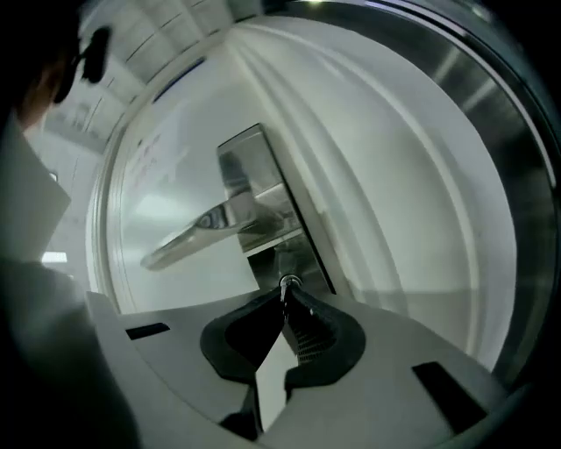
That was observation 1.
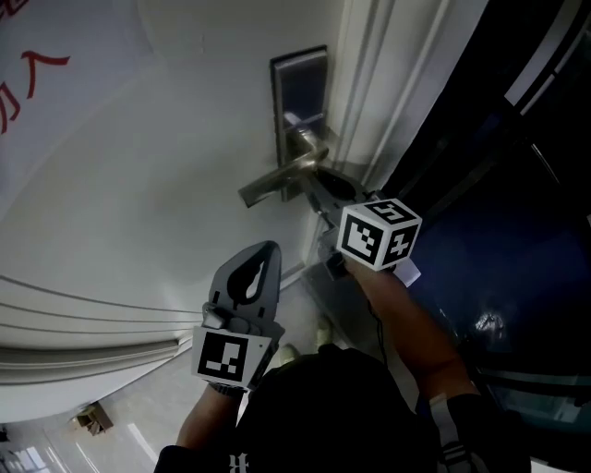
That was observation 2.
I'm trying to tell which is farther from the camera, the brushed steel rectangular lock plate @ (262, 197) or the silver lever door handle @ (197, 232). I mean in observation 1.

the brushed steel rectangular lock plate

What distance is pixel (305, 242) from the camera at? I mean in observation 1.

118 mm

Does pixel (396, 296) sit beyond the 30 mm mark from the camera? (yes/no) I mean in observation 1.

yes

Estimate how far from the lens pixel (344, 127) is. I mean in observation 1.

91 mm

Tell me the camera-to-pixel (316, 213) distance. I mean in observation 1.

126 mm

